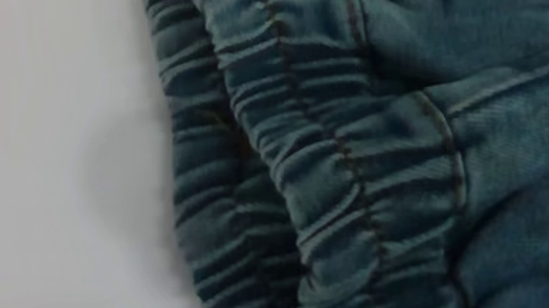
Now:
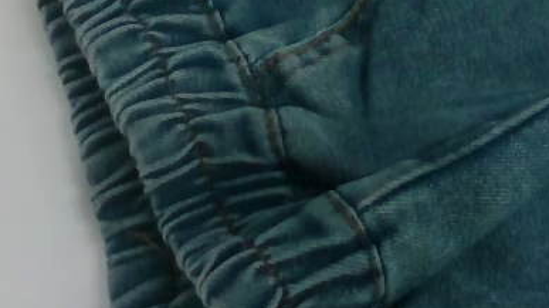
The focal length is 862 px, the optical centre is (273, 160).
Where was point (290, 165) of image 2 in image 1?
[369, 52]
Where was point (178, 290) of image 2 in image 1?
[245, 174]
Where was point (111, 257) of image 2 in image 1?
[177, 133]
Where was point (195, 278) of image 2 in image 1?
[270, 160]
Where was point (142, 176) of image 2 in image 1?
[217, 51]
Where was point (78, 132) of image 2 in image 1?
[150, 8]
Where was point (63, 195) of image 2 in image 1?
[131, 71]
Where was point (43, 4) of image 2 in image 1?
out of view
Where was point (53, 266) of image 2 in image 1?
[118, 140]
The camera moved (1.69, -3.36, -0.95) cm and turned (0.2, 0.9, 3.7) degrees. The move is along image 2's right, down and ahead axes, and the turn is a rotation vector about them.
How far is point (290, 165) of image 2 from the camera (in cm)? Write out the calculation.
Same point in image 1: (369, 52)
Lens distortion: small
With the camera's turn undone = (369, 52) rotated by (-0.2, -0.9, -3.7) degrees = (348, 50)
Shift in y = 50 - 165 = -115 px
Pixels from centre = 50 - 160 = -110 px
Depth = (focal length × move down - pixels from centre × move ahead) / shift = (862 × (-3.36) - (-110) × (-0.95)) / (-115) = (-2896.32 - 104.5) / (-115) = -3000.82 / (-115) = 26.1 cm
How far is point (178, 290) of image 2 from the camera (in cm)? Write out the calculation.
Same point in image 1: (245, 174)
Lens distortion: small
With the camera's turn undone = (245, 174) rotated by (-0.2, -0.9, -3.7) degrees = (233, 179)
Shift in y = 179 - 290 = -111 px
Pixels from centre = 179 - 160 = 19 px
Depth = (focal length × move down - pixels from centre × move ahead) / shift = (862 × (-3.36) - 19 × (-0.95)) / (-111) = (-2896.32 - (-18.05)) / (-111) = -2878.27 / (-111) = 25.9 cm
